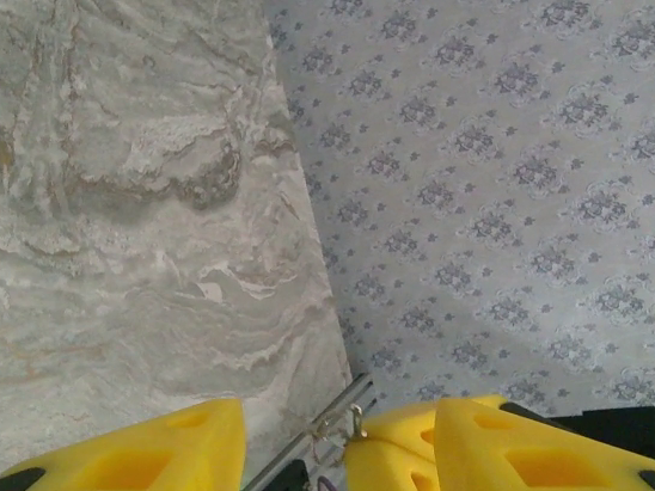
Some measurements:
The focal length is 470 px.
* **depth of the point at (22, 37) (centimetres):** 36
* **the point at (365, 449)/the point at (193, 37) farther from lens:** point at (193, 37)
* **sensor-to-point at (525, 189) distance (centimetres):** 59
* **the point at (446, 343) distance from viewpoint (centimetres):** 67
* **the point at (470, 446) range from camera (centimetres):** 7
